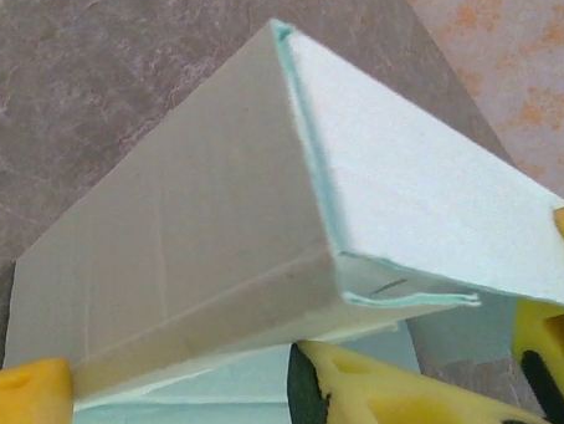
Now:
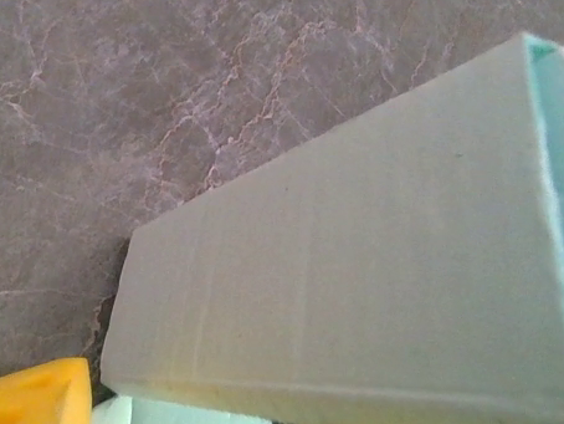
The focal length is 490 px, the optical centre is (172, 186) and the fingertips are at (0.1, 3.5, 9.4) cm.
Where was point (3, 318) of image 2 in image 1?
out of view
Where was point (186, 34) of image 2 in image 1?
[129, 80]
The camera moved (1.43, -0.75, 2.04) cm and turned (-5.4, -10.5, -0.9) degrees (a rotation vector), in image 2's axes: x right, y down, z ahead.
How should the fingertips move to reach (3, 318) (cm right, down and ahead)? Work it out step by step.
Same point in image 1: out of view, so can't triangulate
Estimated depth ≈ 11.7 cm
Right of the camera = (x - centre x) × depth / focal length = (3 - 172) × 11.7 / 490 = -4.0 cm
Down from the camera = (y - centre y) × depth / focal length = (318 - 186) × 11.7 / 490 = 3.2 cm
From the fingertips = (right, down, depth) - fingertips = (-4.0, 3.2, 11.7) - (0.1, 3.5, 9.4) = (-4.1, -0.3, 2.3) cm
Would closing now pinch that exact spot? no
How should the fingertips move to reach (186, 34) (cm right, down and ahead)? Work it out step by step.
Same point in image 1: (129, 80)
Lens distortion: small
With the camera's turn undone = (129, 80) rotated by (5.4, 10.5, 0.9) degrees = (221, 30)
Shift in x = 221 - 186 = 35 px
Pixels from centre = 221 - 172 = 49 px
Depth = (focal length × move right - pixels from centre × move ahead) / shift = (490 × 1.43 - 49 × 2.04) / 35 = (700.7 - 99.96) / 35 = 600.74 / 35 = 17.2 cm
Right of the camera = (x - centre x) × depth / focal length = (186 - 172) × 17.2 / 490 = 0.5 cm
Down from the camera = (y - centre y) × depth / focal length = (34 - 186) × 17.2 / 490 = -5.3 cm
From the fingertips = (right, down, depth) - fingertips = (0.5, -5.3, 17.2) - (0.1, 3.5, 9.4) = (0.4, -8.8, 7.8) cm
Would closing now pinch that exact spot? no
